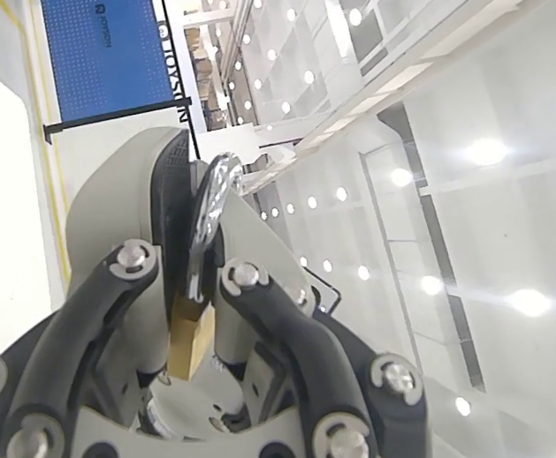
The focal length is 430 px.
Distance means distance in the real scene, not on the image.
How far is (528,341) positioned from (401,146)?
3.214 meters

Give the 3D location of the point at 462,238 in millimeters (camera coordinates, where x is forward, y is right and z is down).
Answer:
(6770, 2674, 119)

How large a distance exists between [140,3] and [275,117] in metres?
4.738

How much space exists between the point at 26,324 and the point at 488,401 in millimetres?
7647

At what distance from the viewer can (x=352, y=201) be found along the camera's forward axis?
318.24 inches

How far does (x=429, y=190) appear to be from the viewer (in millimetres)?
7037

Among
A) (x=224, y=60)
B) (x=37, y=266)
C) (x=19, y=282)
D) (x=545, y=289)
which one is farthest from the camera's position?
(x=224, y=60)

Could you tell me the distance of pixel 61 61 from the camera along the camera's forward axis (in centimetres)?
316.1

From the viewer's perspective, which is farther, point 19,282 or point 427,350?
point 427,350

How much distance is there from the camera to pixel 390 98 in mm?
6811

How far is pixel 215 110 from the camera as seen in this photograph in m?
7.452

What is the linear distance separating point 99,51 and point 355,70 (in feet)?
14.580

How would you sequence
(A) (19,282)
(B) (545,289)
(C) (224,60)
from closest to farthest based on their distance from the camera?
(A) (19,282), (B) (545,289), (C) (224,60)

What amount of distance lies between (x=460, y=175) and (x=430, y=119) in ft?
3.075

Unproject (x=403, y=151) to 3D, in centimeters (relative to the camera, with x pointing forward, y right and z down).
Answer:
(718.2, 201.8, -127.0)

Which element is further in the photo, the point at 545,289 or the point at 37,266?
the point at 545,289

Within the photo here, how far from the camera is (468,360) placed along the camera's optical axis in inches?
283.47

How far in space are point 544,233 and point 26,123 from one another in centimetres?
652.5

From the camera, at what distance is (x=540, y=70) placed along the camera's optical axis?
5.596 meters

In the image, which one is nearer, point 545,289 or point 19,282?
point 19,282

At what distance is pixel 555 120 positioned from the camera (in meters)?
5.614

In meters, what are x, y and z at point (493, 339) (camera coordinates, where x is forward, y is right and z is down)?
(6.718, 3.008, 1.534)

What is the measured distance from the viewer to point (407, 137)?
7.121 m
